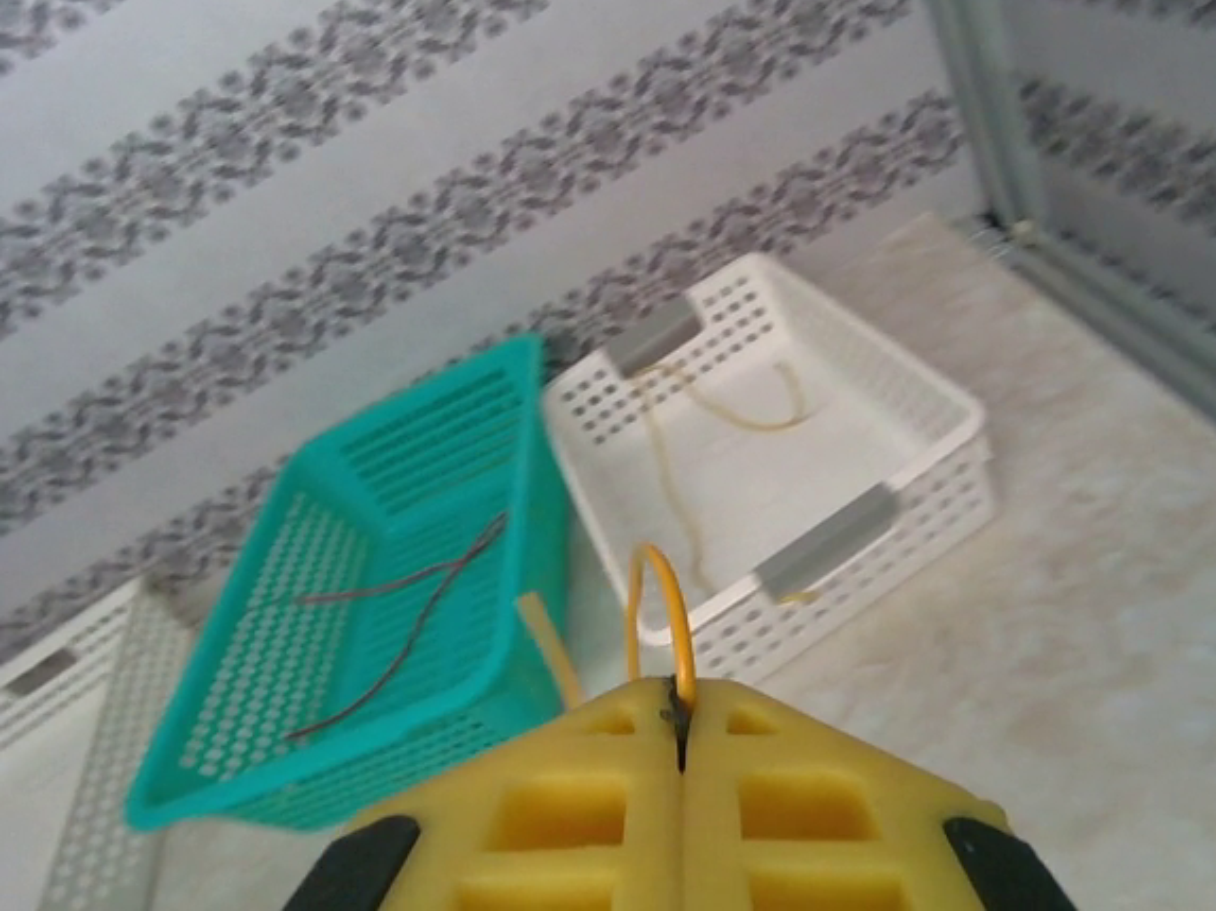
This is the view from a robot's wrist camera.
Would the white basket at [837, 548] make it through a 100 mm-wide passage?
nope
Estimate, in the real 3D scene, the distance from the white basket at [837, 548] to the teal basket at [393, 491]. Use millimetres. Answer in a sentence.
distance from the white basket at [837, 548] to the teal basket at [393, 491] is roughly 464 mm
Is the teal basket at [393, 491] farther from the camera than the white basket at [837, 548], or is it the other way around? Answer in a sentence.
Comparing how far the teal basket at [393, 491] and the white basket at [837, 548] are from the camera, the farther is the teal basket.
